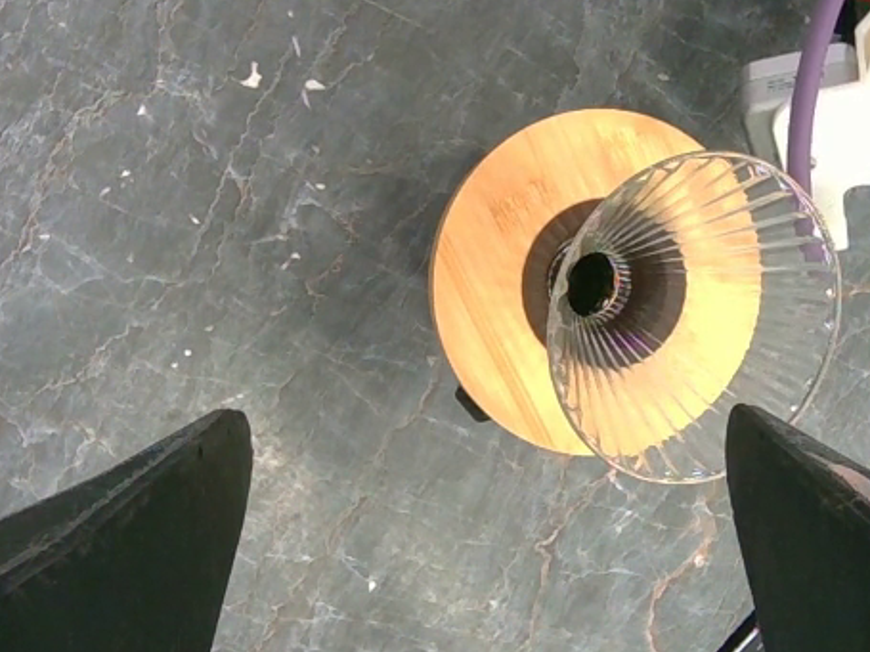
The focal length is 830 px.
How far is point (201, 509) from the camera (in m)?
0.122
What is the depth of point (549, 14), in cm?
36.8
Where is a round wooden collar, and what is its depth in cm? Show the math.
Position in the image: (534, 186)
Opposite edges: (488, 414), (598, 110)
Size in pixels = sqrt((598 - 488)^2 + (414 - 110)^2) = 323 px
Physical size ≈ 10.9 cm
Depth = focal length * physical size / size in pixels = 830 * 10.9 / 323 = 28.0 cm
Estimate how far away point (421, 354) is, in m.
0.371
